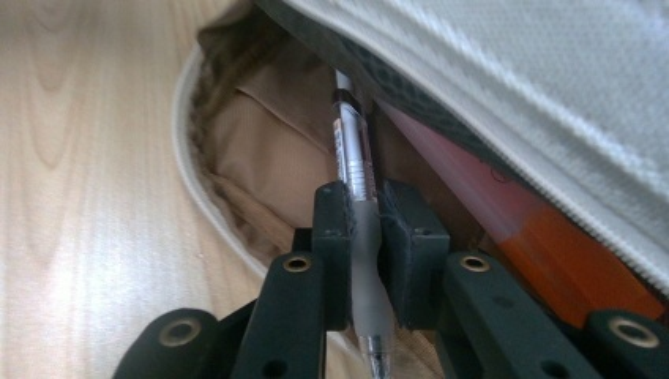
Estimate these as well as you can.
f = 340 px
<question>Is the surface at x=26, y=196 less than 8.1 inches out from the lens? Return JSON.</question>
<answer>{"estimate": true}</answer>
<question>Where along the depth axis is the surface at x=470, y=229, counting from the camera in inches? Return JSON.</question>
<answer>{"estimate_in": 4}</answer>
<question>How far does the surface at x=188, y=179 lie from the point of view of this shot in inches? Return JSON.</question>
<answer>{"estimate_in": 5}</answer>
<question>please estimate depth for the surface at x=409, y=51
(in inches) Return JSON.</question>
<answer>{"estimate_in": 3}</answer>
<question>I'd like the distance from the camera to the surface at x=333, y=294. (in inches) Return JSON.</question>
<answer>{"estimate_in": 3}</answer>
